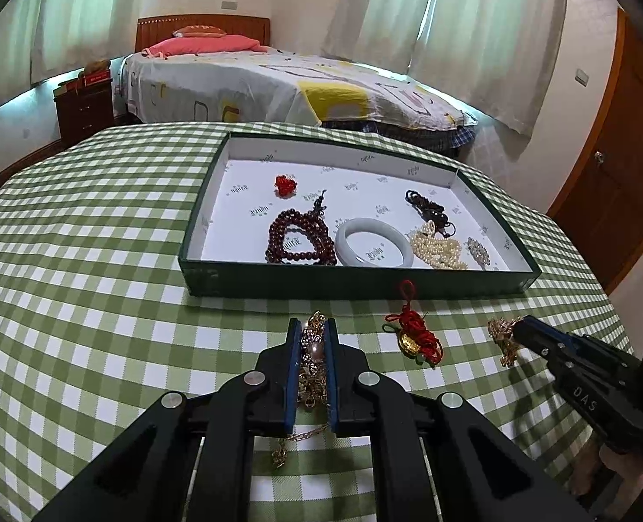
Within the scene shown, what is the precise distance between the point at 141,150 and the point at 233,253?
25.4cm

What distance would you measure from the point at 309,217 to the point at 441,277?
120 millimetres

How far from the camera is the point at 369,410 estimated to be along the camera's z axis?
6.5 centimetres

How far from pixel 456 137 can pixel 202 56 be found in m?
1.57

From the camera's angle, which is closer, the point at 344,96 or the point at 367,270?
the point at 367,270

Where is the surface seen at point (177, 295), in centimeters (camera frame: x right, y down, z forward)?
(-9.6, 2.3, 15.9)

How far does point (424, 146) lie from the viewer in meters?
1.01

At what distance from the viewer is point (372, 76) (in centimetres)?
111.7

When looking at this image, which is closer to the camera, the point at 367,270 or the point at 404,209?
the point at 367,270

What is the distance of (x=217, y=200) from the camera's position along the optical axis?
234mm

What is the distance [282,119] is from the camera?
19.13 inches

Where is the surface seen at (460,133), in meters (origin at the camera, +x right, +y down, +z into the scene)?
(0.777, -0.707, 1.223)

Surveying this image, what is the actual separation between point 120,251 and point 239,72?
577mm

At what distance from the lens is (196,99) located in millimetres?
656

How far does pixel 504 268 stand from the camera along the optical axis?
0.852ft

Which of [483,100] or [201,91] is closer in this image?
[201,91]

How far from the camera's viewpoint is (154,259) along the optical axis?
173 millimetres

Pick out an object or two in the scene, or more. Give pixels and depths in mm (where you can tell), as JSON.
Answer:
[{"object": "red bead bracelet", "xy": [299, 239]}, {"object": "dark green tray", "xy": [356, 285], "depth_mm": 173}, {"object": "pearl pendant", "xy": [312, 353], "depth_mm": 114}, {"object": "bed", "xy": [291, 90], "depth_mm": 449}, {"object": "pearl strand", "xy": [437, 251]}, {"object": "silver brooch", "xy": [479, 249], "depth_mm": 257}]
